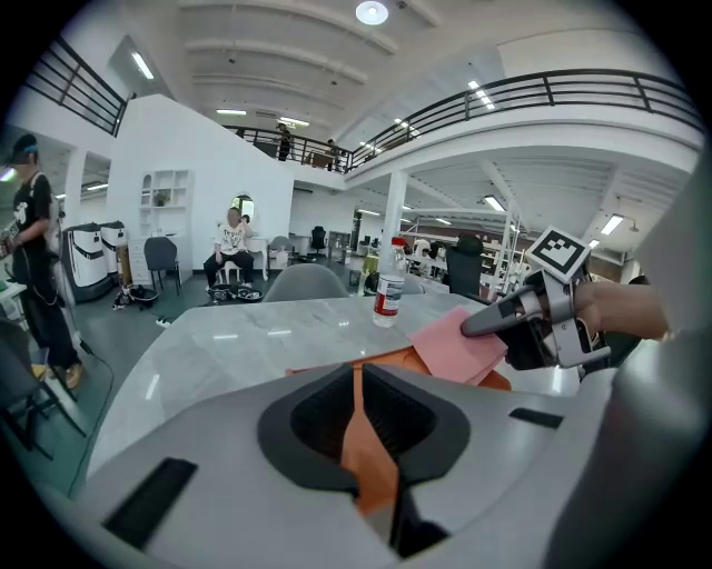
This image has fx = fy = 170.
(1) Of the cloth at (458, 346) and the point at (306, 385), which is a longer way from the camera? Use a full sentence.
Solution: As for the cloth at (458, 346) and the point at (306, 385), the farther away is the cloth at (458, 346).
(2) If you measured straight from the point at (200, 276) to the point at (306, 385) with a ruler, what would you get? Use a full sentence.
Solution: A string stretched from the point at (200, 276) to the point at (306, 385) would measure 140.7in.
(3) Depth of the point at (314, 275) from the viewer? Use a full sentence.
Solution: By my estimate, the point at (314, 275) is 28.3in from the camera.
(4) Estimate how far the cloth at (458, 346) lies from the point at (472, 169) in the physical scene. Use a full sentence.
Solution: The real-world distance between the point at (472, 169) and the cloth at (458, 346) is approximately 140.9in.
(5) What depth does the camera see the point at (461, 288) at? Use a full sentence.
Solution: Looking through the camera, the point at (461, 288) is about 45.4in away.
